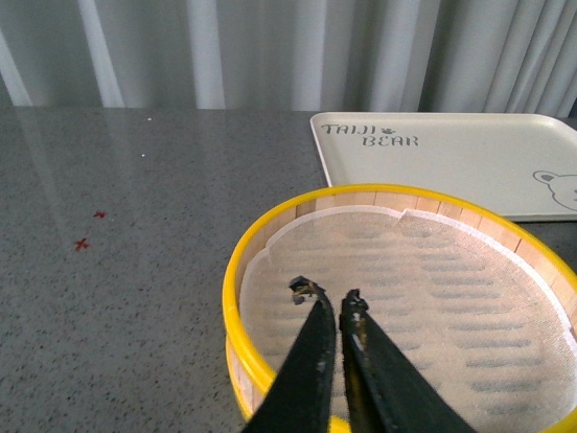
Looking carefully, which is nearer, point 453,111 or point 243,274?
point 243,274

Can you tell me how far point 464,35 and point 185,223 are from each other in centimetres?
50.6

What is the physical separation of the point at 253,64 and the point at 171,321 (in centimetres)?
46.7

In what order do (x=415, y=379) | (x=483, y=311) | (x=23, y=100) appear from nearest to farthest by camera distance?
(x=415, y=379) < (x=483, y=311) < (x=23, y=100)

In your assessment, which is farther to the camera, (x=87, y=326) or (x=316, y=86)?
(x=316, y=86)

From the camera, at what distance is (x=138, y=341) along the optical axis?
0.287 meters

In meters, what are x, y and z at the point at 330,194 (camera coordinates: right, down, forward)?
(0.034, -0.018, 0.331)

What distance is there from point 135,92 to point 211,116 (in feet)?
0.417

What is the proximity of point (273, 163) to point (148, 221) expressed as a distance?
174 millimetres

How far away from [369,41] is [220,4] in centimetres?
22.8

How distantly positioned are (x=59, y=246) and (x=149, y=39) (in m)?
0.385

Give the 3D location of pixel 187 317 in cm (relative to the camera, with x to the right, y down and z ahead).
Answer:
(-7.4, 7.4, 30.6)

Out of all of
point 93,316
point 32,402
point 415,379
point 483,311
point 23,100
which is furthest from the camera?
point 23,100

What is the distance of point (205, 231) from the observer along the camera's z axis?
1.293ft

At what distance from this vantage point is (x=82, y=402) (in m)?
0.248

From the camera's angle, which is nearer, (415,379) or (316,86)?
(415,379)

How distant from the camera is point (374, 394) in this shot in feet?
0.226

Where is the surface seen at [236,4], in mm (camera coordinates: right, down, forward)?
(-73, -298, 589)

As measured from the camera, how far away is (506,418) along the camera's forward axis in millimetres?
213

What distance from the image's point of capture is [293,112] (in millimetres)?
669

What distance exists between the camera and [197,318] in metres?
0.305

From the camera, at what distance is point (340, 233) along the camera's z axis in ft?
1.112

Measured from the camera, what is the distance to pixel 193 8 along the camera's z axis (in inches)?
22.93
